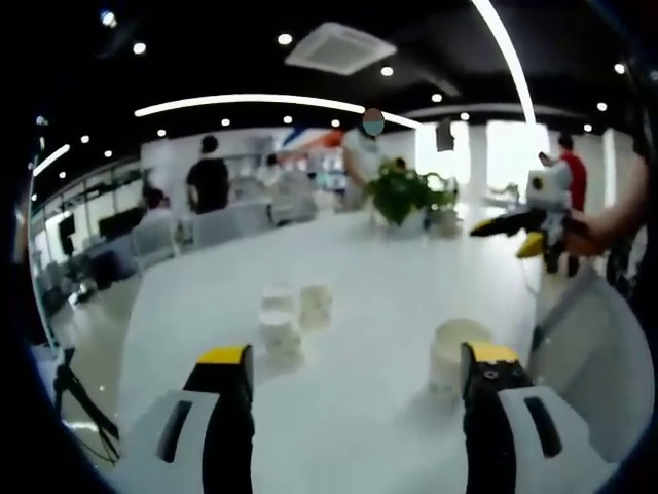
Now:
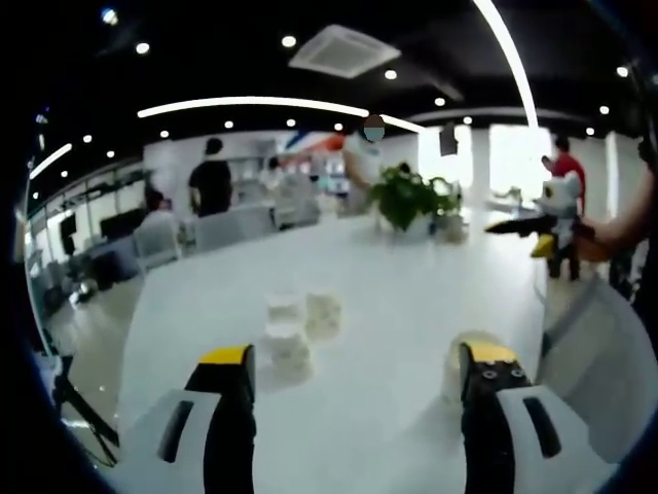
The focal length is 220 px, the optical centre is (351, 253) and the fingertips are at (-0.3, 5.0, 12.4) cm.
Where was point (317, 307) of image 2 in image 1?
[310, 298]
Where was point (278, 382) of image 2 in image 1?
[271, 370]
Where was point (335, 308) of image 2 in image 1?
[327, 299]
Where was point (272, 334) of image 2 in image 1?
[265, 323]
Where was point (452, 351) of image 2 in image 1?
[439, 340]
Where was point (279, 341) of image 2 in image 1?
[271, 328]
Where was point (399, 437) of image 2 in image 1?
[390, 429]
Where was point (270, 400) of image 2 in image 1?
[265, 389]
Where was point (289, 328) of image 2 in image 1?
[282, 317]
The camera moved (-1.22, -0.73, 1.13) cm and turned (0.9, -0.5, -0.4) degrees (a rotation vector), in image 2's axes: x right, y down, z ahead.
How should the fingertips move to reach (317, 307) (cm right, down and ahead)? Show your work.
Match in image 1: (310, 298)
Lens distortion: small
Without the rotation = (310, 298) rotated by (-0.9, 0.5, 0.4) degrees = (312, 301)
Disparity in y = 301 − 307 = -6 px, too small to triangulate
Depth by eye ≈ 36.7 cm
Right of the camera ≈ -5.9 cm
Down from the camera ≈ 9.3 cm
Offset = (right, down, depth) − fingertips = (-5.9, 9.3, 36.7) − (-0.3, 5.0, 12.4) = (-5.6, 4.3, 24.3) cm
Is that point where the fingertips would close? no
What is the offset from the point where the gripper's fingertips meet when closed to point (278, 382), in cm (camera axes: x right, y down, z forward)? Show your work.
Match in image 1: (271, 370)
Lens distortion: too large to triangulate
Depth by eye ≈ 27.7 cm
Right of the camera ≈ -11.1 cm
Down from the camera ≈ 19.5 cm
Offset = (right, down, depth) − fingertips = (-11.1, 19.5, 27.7) − (-0.3, 5.0, 12.4) = (-10.8, 14.5, 15.3) cm
Is that point where the fingertips would close? no
